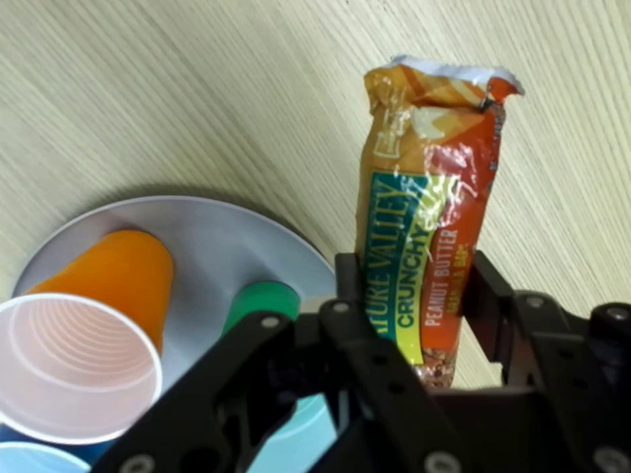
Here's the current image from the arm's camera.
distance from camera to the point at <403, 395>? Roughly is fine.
8 cm
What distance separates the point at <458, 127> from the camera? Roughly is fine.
13 cm
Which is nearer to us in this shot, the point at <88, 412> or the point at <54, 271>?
The point at <88, 412>
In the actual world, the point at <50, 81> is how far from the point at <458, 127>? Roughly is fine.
27 cm
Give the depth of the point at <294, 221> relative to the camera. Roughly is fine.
35 cm
